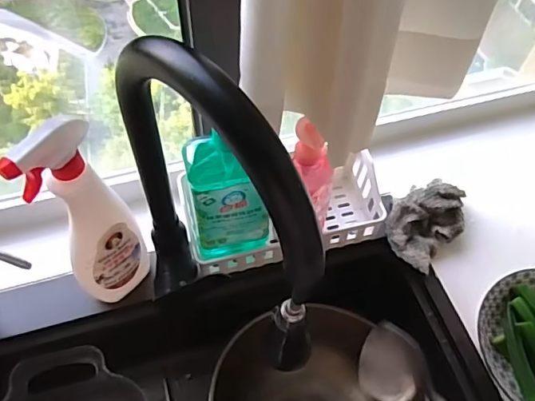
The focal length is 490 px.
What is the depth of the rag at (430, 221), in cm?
70.1
